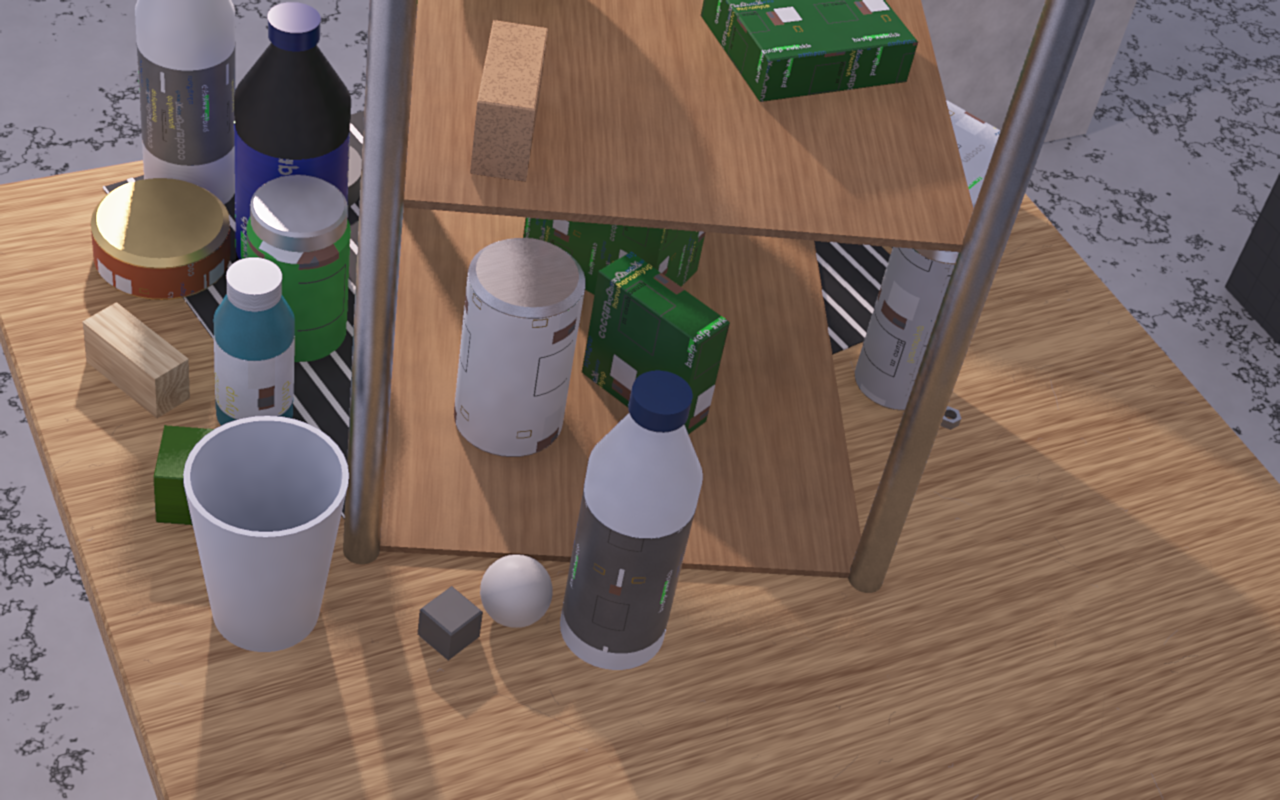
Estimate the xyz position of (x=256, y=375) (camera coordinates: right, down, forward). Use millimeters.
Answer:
(-218, -14, 1092)

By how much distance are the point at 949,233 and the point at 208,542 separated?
1.310 feet

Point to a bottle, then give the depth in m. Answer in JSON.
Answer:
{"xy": [633, 529], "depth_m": 0.968}

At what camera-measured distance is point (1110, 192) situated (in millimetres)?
2582

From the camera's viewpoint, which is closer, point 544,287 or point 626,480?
point 626,480

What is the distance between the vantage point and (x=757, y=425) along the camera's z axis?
1.190 meters

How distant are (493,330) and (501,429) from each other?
7.6 centimetres

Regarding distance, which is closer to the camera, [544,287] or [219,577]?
[219,577]

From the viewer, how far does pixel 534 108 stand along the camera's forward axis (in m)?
0.893

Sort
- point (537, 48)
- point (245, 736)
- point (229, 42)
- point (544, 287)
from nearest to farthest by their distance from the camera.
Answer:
point (537, 48) → point (245, 736) → point (544, 287) → point (229, 42)

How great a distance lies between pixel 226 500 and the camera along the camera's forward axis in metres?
1.016

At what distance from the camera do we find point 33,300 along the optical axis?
3.893ft

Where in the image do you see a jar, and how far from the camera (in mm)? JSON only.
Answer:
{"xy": [306, 256], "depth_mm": 1115}

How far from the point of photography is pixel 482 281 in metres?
1.066

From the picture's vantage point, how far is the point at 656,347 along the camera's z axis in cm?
113.6

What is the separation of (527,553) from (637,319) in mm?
155

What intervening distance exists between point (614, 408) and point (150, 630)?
0.315m

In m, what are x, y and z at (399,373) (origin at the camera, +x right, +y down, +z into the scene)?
(-0.148, -0.016, 1.178)

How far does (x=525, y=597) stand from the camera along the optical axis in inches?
40.79
